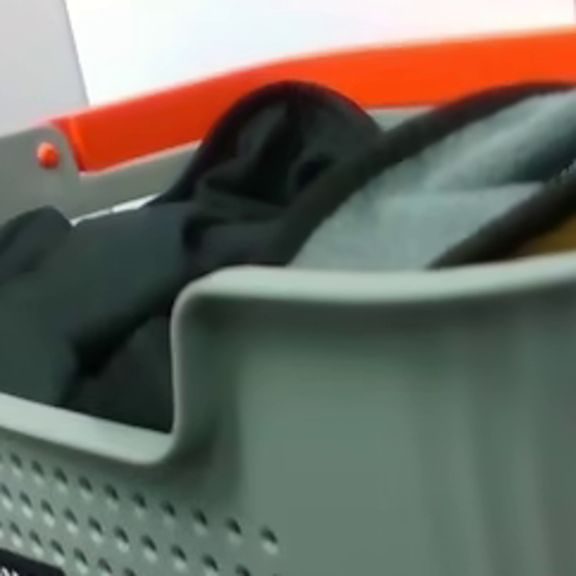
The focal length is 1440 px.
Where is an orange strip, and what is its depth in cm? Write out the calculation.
Pixel: (427, 72)
Edge pixels: (382, 46), (393, 105)
Apparent size = sqrt((393 - 382)^2 + (105 - 46)^2) = 60 px
Physical size ≈ 2.5 cm
Depth = focal length * physical size / apparent size = 1440 * 2.5 / 60 = 60.0 cm
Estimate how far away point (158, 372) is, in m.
0.29
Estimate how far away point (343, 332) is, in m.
0.23
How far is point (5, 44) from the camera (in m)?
0.78
